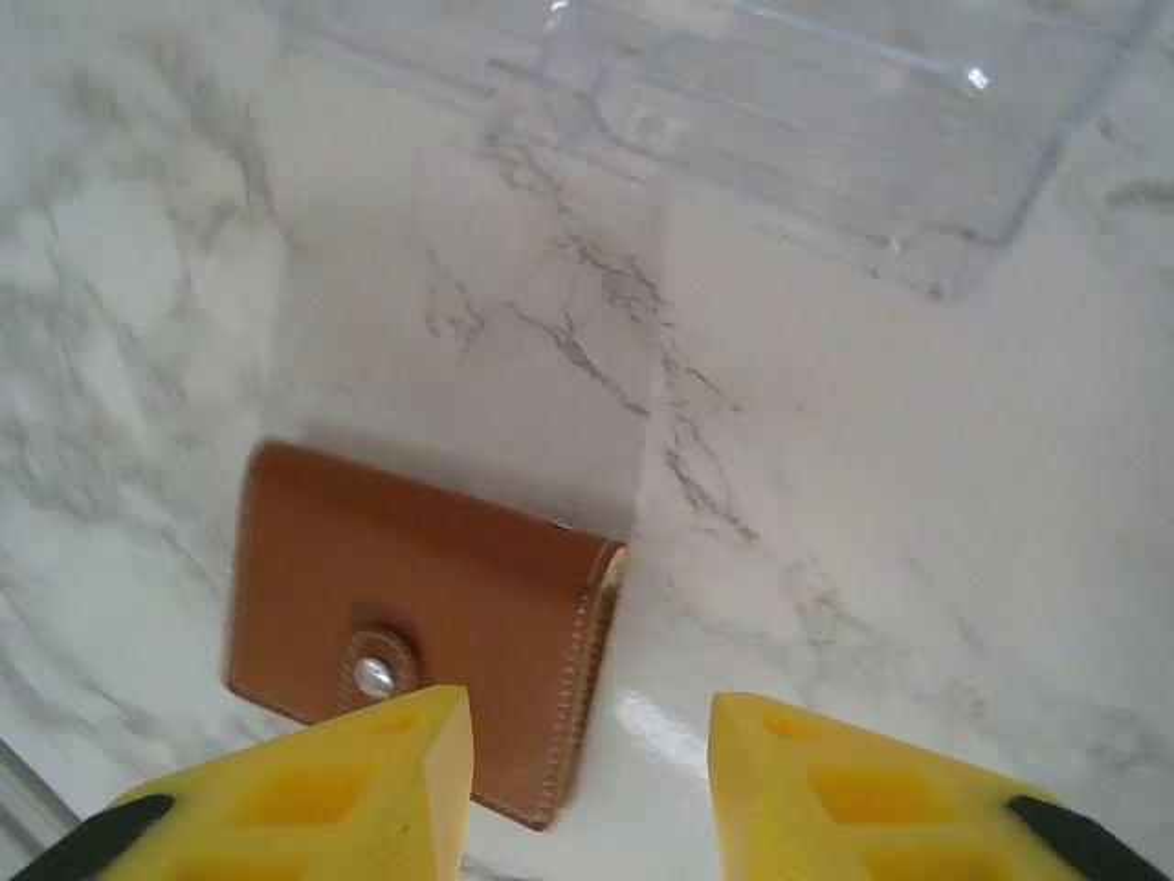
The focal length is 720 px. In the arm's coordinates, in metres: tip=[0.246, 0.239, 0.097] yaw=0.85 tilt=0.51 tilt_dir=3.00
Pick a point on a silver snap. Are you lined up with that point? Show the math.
Silver snap: pixel (373, 678)
Where the gripper would land: (697, 592)
Error right in the image ≈ -0.078 m
Error up in the image ≈ -0.022 m
Image right, in the arm's axes = (cos(yaw), sin(yaw)) = (cos(0.85), sin(0.85)) = (0.660, 0.751)
Image up, in the arm's axes = (-sin(yaw), cos(yaw)) = (-0.751, 0.660)
Move = error right * image right + error up * image up = -0.078 * (0.660, 0.751) + (-0.022) * (-0.751, 0.660) = (-0.035, -0.073) m
New position = tip + move = (0.246, 0.239) + (-0.035, -0.073) = (0.211, 0.166) m
Length of the move = sqrt((-0.035)^2 + (-0.073)^2) = 0.081 m
Lined up (within 0.02 m)? 0.081 >= 0.02, so no
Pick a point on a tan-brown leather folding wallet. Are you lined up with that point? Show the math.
Tan-brown leather folding wallet: pixel (386, 586)
Where the gripper would land: (697, 592)
Error right in the image ≈ -0.075 m
Error up in the image ≈ 0.001 m
Image right, in the arm's axes = (cos(yaw), sin(yaw)) = (cos(0.85), sin(0.85)) = (0.660, 0.751)
Image up, in the arm's axes = (-sin(yaw), cos(yaw)) = (-0.751, 0.660)
Move = error right * image right + error up * image up = -0.075 * (0.660, 0.751) + 0.001 * (-0.751, 0.660) = (-0.050, -0.056) m
New position = tip + move = (0.246, 0.239) + (-0.050, -0.056) = (0.196, 0.183) m
Length of the move = sqrt((-0.050)^2 + (-0.056)^2) = 0.075 m
Lined up (within 0.02 m)? 0.075 >= 0.02, so no
